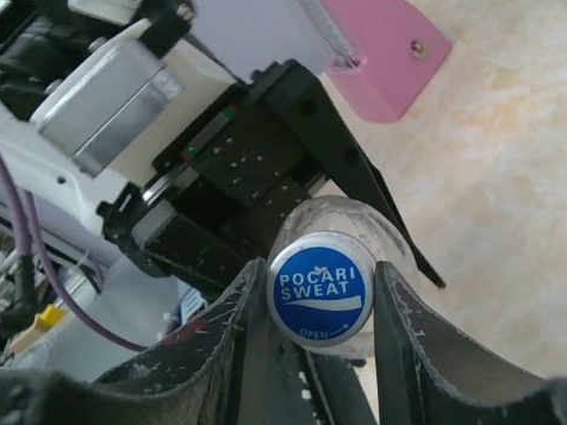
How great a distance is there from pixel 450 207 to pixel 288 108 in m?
0.230

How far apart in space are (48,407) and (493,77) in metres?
0.473

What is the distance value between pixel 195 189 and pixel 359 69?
313 mm

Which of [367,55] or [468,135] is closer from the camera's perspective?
[468,135]

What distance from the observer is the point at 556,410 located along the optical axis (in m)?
0.031

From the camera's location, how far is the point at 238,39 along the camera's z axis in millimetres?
745

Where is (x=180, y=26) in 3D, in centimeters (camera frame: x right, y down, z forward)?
(-3.2, -5.8, 16.4)

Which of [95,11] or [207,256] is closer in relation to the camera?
[95,11]

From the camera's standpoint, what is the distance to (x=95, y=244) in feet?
2.776

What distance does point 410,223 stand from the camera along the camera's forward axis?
413 mm

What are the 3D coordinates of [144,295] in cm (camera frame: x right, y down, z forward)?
(-18.0, 10.9, 70.4)

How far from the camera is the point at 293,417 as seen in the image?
0.379 metres

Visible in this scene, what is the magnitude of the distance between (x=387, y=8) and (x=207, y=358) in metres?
0.471

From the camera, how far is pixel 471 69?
471mm

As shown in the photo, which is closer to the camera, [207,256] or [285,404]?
[207,256]

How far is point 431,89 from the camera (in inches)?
19.70

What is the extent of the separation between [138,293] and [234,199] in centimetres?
52.5

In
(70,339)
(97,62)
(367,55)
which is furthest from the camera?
(70,339)

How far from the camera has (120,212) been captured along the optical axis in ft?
1.519

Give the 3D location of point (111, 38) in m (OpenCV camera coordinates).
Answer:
(-0.056, -0.058, 0.175)

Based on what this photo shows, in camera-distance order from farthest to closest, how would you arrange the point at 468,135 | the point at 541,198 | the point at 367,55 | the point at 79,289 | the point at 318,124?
the point at 79,289
the point at 367,55
the point at 468,135
the point at 541,198
the point at 318,124

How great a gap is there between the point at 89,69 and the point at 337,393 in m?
0.292

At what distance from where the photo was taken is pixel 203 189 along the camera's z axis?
0.756 ft
